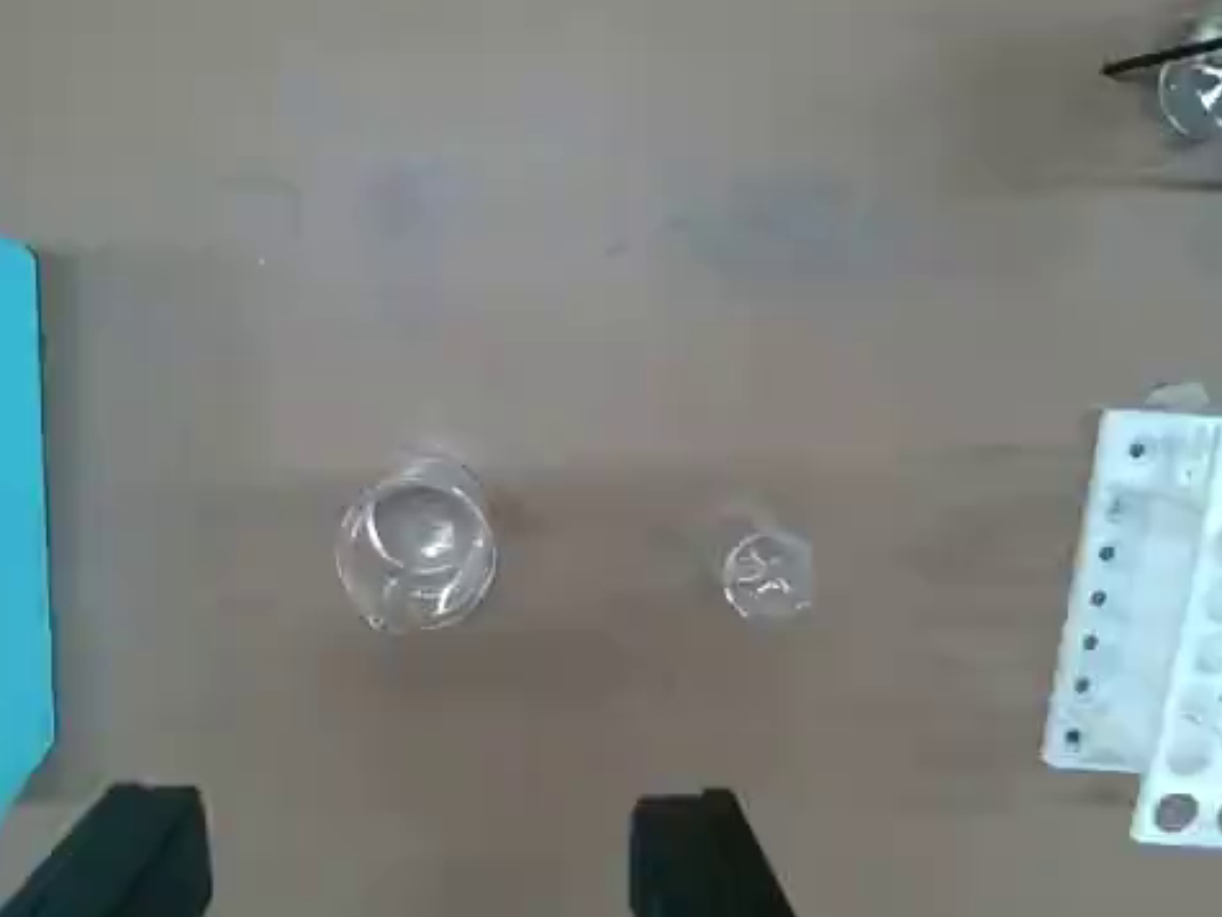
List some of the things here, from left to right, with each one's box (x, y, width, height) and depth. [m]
clear glass flask: [336, 452, 162, 182]; 0.586 m
clear glass flask: [706, 509, 108, 113]; 0.589 m

